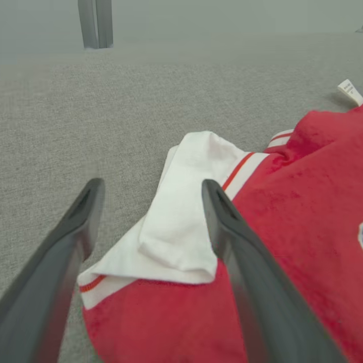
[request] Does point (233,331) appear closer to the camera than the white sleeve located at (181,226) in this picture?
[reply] yes
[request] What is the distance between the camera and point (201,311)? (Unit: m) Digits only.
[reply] 0.126
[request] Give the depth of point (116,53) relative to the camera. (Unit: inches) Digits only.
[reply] 12.3
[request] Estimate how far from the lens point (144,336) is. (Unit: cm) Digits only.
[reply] 12.0
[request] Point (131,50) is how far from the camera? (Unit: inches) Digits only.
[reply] 12.7
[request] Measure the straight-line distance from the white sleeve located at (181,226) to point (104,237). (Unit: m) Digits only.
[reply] 0.049
